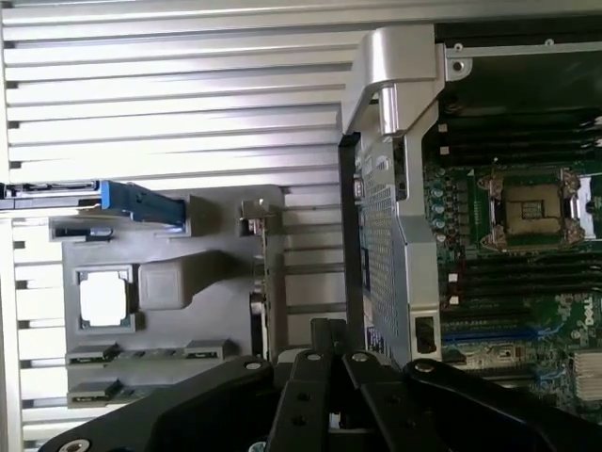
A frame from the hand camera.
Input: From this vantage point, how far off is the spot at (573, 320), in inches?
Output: 13.9
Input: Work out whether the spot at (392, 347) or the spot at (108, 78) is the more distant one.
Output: spot at (108, 78)
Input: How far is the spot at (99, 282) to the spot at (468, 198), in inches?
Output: 14.2
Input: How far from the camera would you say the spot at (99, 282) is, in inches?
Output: 13.7
